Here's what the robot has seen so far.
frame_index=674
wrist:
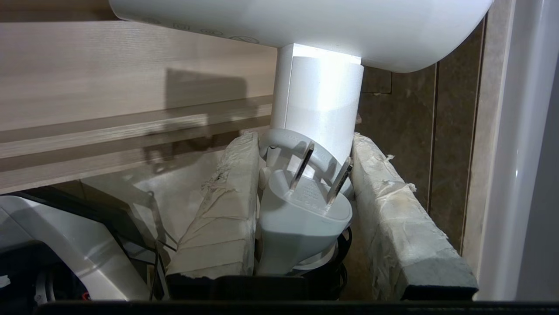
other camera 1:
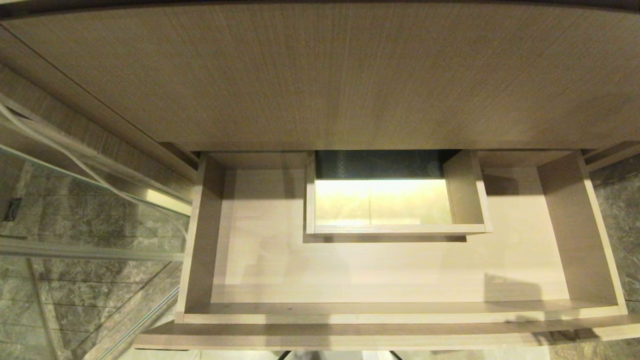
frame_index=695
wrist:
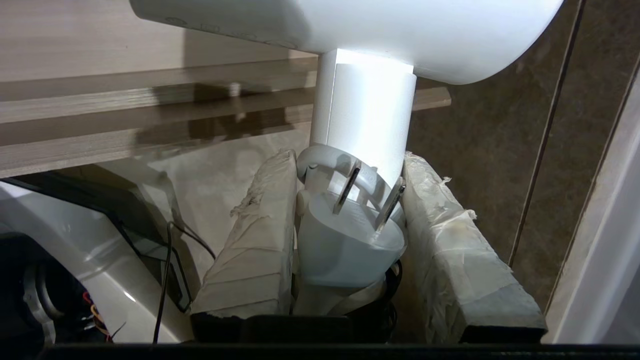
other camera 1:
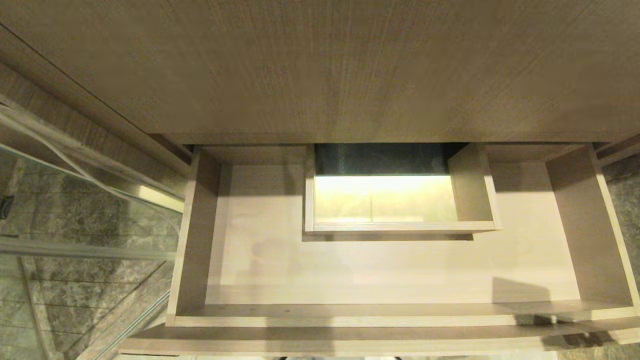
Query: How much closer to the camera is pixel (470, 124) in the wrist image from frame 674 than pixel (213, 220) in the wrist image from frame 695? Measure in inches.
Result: 15.7
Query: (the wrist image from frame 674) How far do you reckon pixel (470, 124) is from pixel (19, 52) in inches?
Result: 23.4
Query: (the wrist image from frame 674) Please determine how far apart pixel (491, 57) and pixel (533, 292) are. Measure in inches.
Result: 13.1
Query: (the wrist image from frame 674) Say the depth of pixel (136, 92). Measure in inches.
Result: 17.7
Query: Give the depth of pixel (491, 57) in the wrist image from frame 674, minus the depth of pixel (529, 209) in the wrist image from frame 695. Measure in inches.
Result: -2.2
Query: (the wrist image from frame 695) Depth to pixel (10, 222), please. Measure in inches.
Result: 15.8
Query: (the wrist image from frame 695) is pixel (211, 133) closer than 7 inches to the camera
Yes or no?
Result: No
